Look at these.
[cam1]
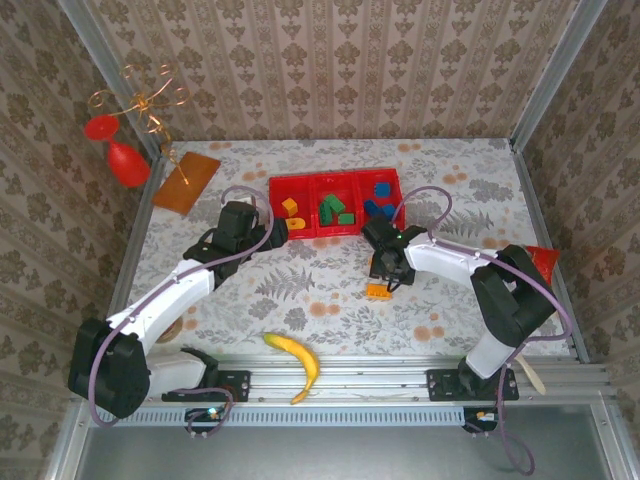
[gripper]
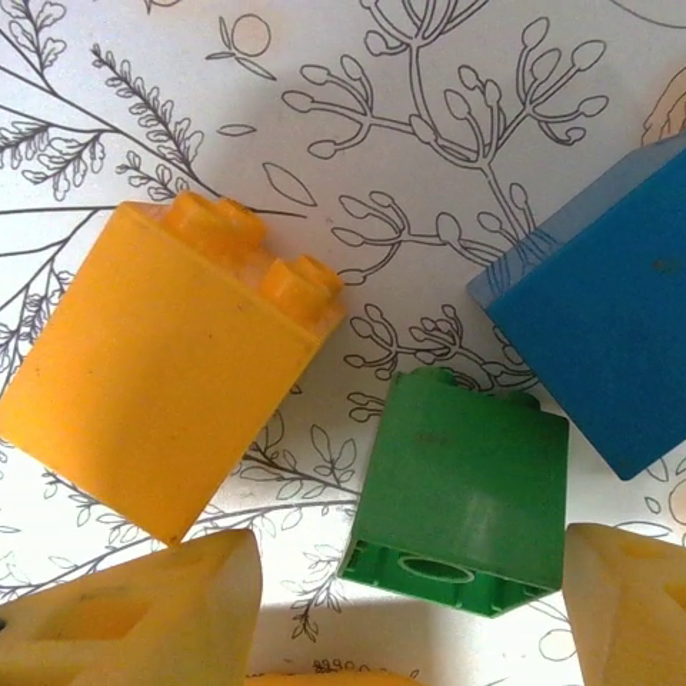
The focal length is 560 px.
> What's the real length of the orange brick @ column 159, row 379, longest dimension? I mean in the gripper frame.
5.0 centimeters
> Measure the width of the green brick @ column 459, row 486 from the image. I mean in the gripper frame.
3.2 centimeters
